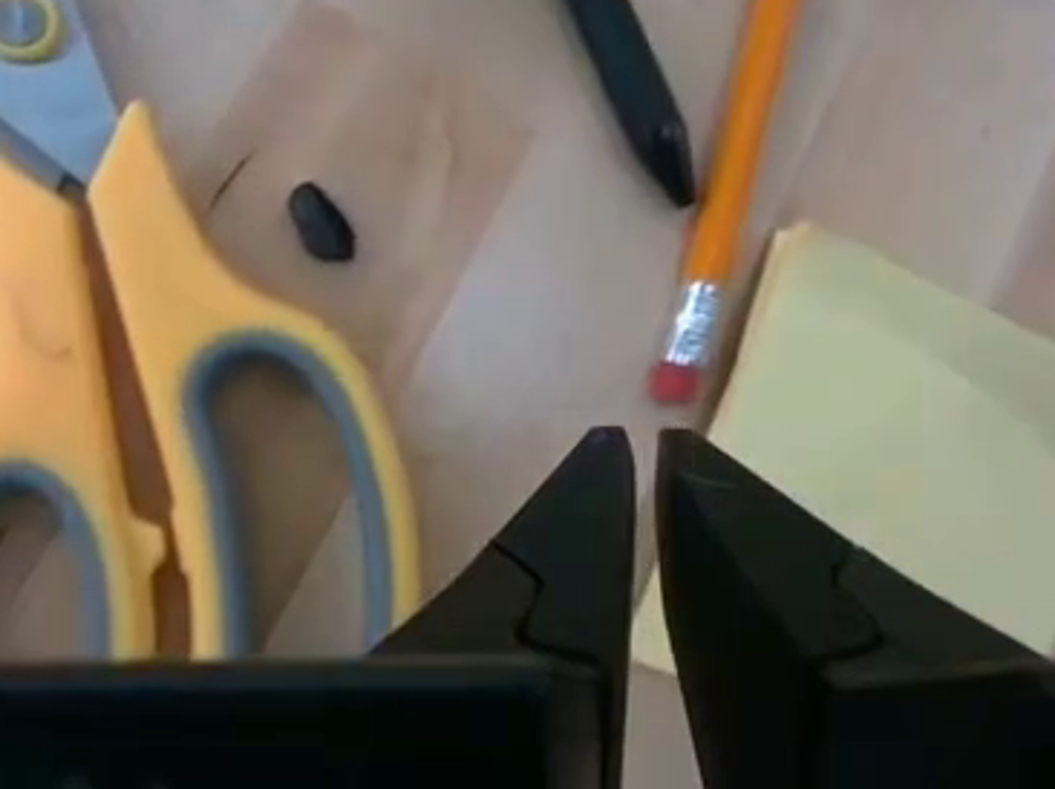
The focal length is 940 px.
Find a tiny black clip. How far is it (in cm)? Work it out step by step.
Location: (318, 214)
Opposite edges: (300, 184), (339, 261)
Span in pixels = sqrt((339 - 300)^2 + (261 - 184)^2) = 86 px
Actual span: about 1.3 cm
Depth = focal length * actual span / span in pixels = 940 * 1.3 / 86 = 14.2 cm
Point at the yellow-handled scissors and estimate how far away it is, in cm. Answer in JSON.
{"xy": [93, 401], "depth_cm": 12.8}
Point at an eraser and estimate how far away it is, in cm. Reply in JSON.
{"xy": [681, 372], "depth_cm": 15.8}
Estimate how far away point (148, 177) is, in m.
0.133
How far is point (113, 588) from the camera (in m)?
0.128
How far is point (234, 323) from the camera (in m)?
0.134
